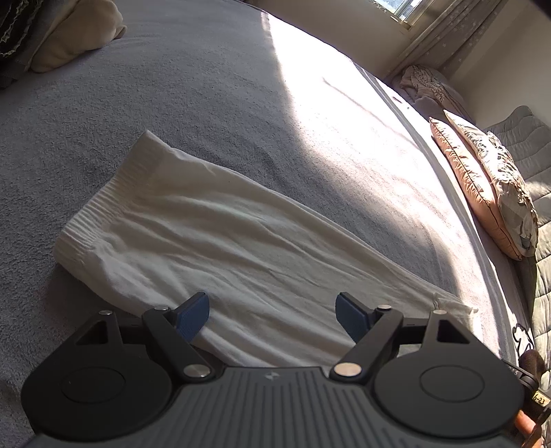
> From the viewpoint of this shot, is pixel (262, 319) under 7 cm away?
no
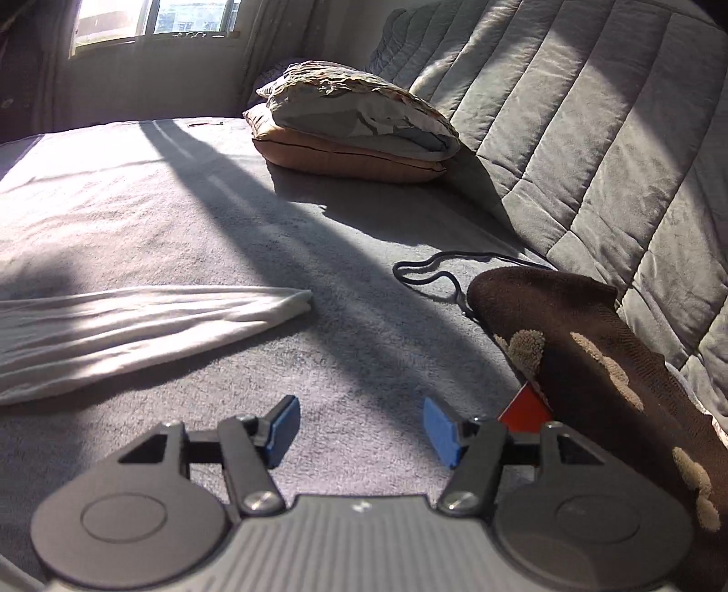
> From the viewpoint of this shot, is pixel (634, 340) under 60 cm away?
yes
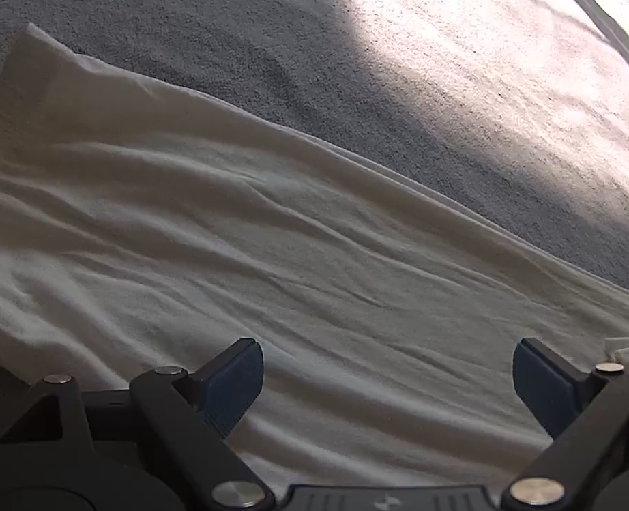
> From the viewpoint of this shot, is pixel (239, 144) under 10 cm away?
no
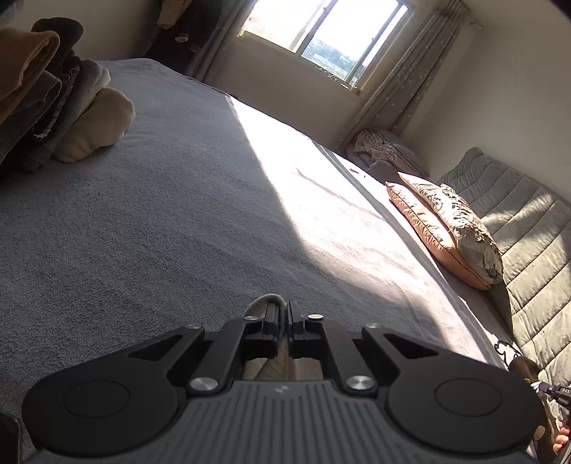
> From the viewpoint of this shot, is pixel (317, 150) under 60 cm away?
no
